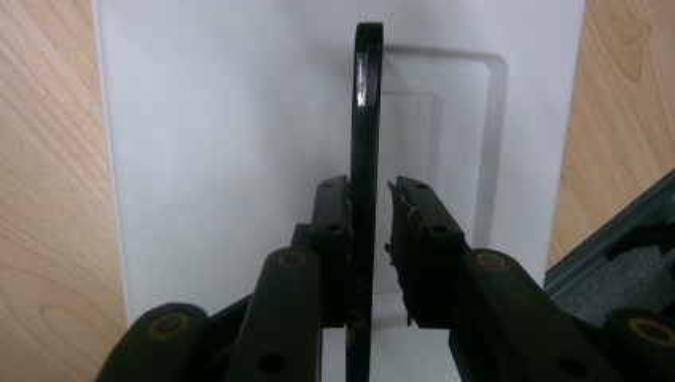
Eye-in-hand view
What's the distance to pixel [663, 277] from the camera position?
109.4 cm
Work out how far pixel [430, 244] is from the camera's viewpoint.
7.7 cm
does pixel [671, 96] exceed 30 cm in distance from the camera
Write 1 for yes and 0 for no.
0
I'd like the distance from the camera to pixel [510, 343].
5.1 cm
